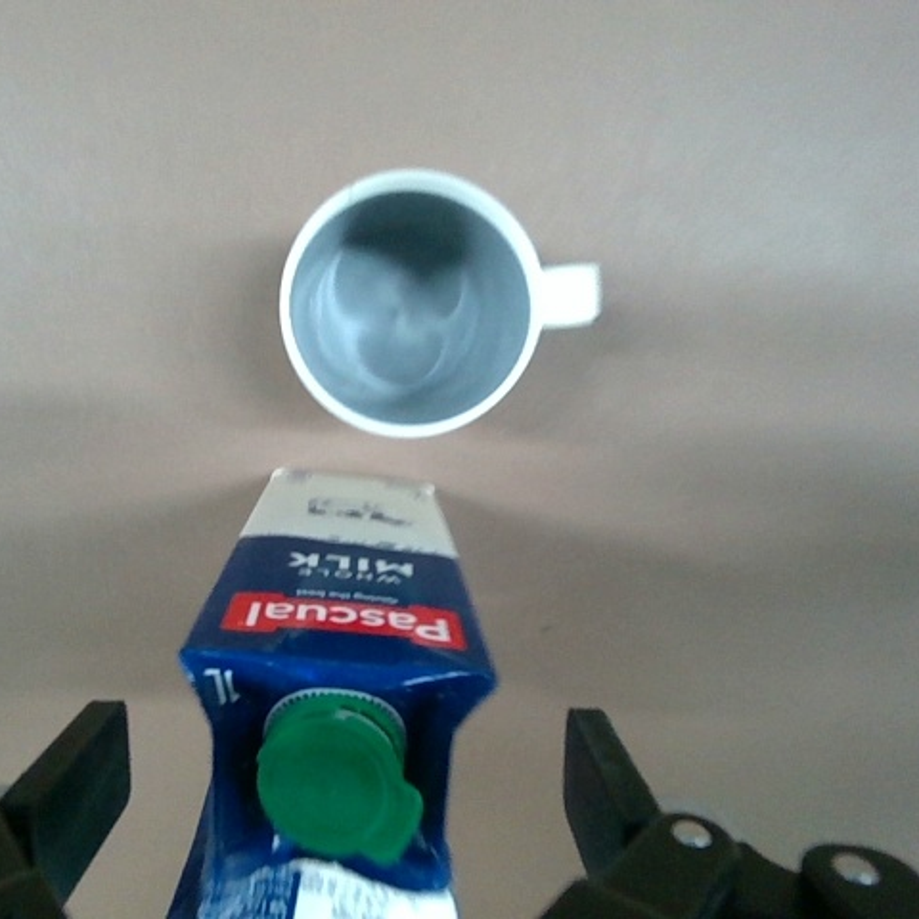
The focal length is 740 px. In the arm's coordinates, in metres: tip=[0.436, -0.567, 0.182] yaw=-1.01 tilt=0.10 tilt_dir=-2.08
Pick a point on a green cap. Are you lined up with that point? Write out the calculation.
Green cap: pixel (336, 795)
Going straight down, the gripper lands at: (348, 748)
Gap right in the picture ~ -0.003 m
Gap up in the picture ~ -0.001 m
Picture right, in the arm's axes = (cos(yaw), sin(yaw)) = (cos(-1.01), sin(-1.01)) = (0.532, -0.847)
Picture up, in the arm's axes = (-sin(yaw), cos(yaw)) = (0.847, 0.532)
Move = gap right * picture right + gap up * picture up = -0.003 * (0.532, -0.847) + (-0.001) * (0.847, 0.532) = (-0.002, 0.002) m
Target = tip + move = (0.436, -0.567) + (-0.002, 0.002) = (0.434, -0.565) m
Length of the move = sqrt((-0.002)**2 + 0.002**2) = 0.003 m
Lined up (within 0.02 m)? 0.003 < 0.02, so yes
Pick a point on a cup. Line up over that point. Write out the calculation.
Cup: pixel (420, 297)
Going straight down, the gripper lands at: (348, 748)
Gap right in the picture ~ 0.031 m
Gap up in the picture ~ 0.106 m
Picture right, in the arm's axes = (cos(yaw), sin(yaw)) = (cos(-1.01), sin(-1.01)) = (0.532, -0.847)
Picture up, in the arm's axes = (-sin(yaw), cos(yaw)) = (0.847, 0.532)
Move = gap right * picture right + gap up * picture up = 0.031 * (0.532, -0.847) + 0.106 * (0.847, 0.532) = (0.106, 0.030) m
Target = tip + move = (0.436, -0.567) + (0.106, 0.030) = (0.542, -0.537) m
Length of the move = sqrt(0.106**2 + 0.030**2) = 0.110 m
Already lined up (within 0.02 m)? 0.110 >= 0.02, so no
